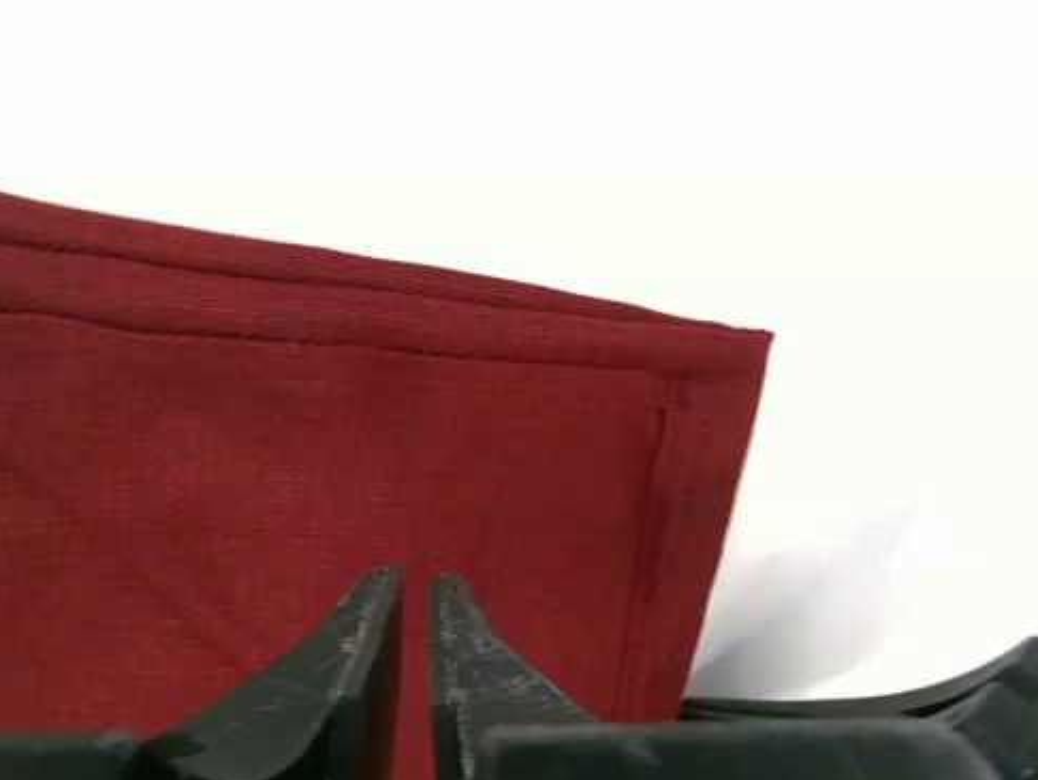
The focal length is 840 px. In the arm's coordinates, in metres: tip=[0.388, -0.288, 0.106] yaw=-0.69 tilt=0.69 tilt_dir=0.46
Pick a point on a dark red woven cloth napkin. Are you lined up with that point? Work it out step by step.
Dark red woven cloth napkin: at (114, 449)
Where the gripper would land if lowered straight down: (320, 473)
Error right in the picture ≈ -0.052 m
Error up in the picture ≈ 0.011 m
Picture right, in the arm's axes = (cos(yaw), sin(yaw)) = (cos(-0.69), sin(-0.69)) = (0.771, -0.637)
Picture up, in the arm's axes = (-sin(yaw), cos(yaw)) = (0.637, 0.771)
Move = error right × picture right + error up × picture up = -0.052 × (0.771, -0.637) + 0.011 × (0.637, 0.771) = (-0.033, 0.042) m
Goal = tip + move = (0.388, -0.288) + (-0.033, 0.042) = (0.355, -0.246) m
Distance to move = √((-0.033)² + 0.042²) = 0.053 m
Lined up (within 0.02 m)? 0.053 ≥ 0.02, so no
